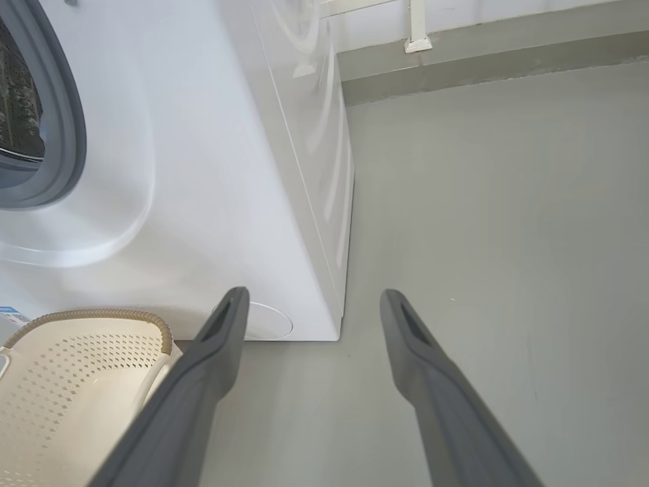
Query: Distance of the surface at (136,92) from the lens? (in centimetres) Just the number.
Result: 21.6
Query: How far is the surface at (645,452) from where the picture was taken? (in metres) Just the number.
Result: 0.326
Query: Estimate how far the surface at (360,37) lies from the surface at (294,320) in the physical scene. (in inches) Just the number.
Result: 33.4
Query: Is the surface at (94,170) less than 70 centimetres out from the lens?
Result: Yes
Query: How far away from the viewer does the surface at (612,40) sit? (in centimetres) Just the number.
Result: 73.0
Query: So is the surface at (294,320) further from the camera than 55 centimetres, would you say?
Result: No
